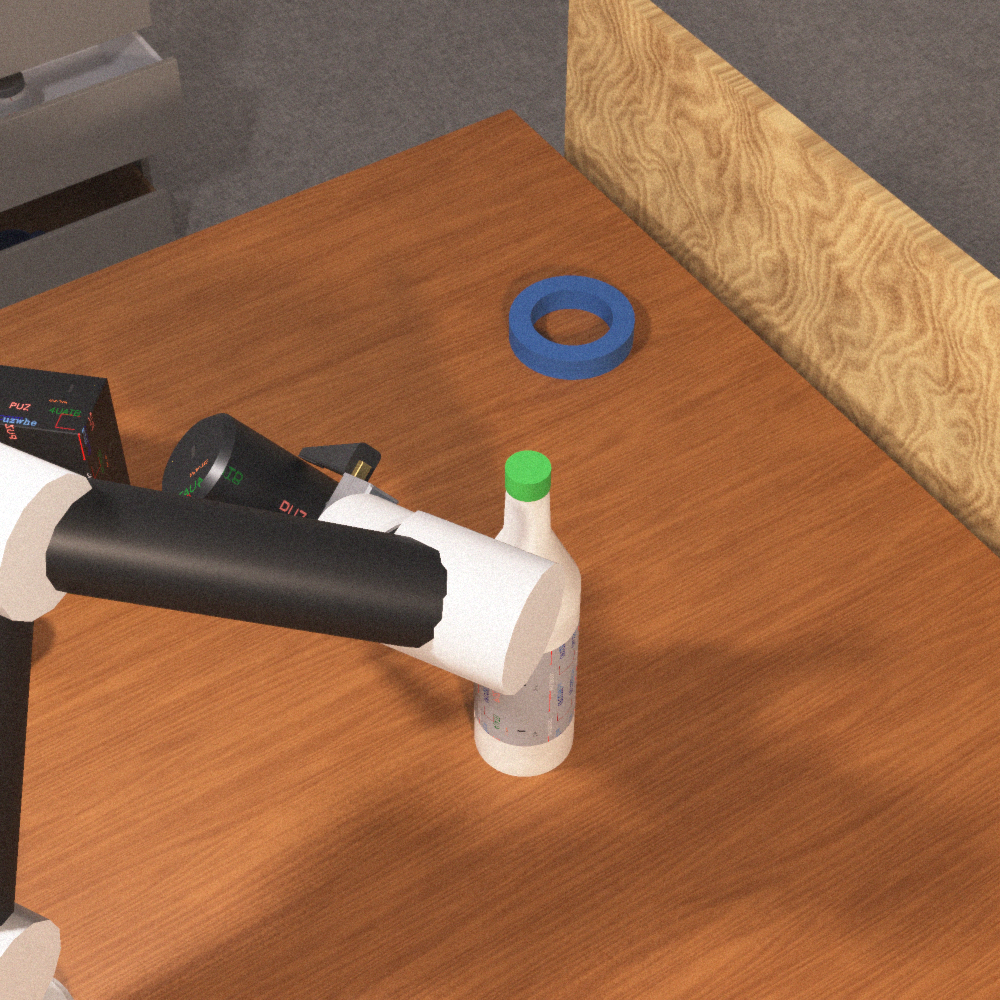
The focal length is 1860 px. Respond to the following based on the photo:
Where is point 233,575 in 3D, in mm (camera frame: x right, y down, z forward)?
(-146, 41, 1018)

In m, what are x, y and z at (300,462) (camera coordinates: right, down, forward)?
(-0.143, -0.027, 1.326)

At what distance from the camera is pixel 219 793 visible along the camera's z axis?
1388 millimetres

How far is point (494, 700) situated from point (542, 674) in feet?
0.17

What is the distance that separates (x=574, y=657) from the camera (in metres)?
1.32

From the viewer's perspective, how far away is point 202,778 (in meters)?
1.40

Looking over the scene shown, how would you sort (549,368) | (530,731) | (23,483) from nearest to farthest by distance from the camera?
(23,483)
(530,731)
(549,368)

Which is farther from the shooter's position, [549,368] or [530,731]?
[549,368]

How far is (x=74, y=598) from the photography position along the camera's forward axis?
4.966 feet

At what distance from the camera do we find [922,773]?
4.592 feet

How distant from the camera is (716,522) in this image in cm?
156.8

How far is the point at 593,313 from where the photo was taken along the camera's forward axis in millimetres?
1743

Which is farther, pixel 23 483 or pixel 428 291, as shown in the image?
pixel 428 291

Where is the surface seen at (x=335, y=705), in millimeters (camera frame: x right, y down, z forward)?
(-128, 160, 1442)

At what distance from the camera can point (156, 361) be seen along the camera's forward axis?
1.70 meters

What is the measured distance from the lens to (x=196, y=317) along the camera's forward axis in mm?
1740

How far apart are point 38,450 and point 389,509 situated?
0.39 meters

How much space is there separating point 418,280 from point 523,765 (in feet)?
1.88

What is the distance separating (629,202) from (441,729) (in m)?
0.77

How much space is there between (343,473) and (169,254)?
2.024 feet

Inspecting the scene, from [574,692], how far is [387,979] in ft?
0.80

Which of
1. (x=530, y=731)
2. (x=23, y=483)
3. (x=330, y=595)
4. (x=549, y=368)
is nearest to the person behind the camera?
(x=23, y=483)
